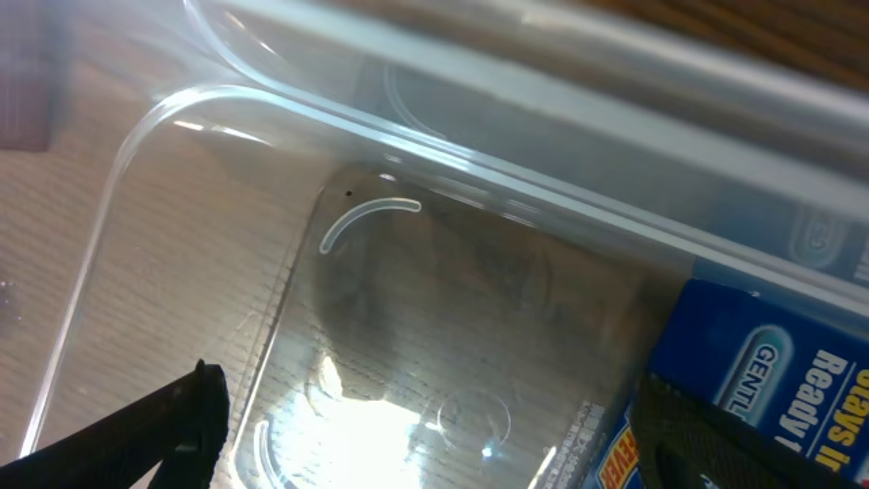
tool tip to the container seen at [414, 216] (inches):
2.0
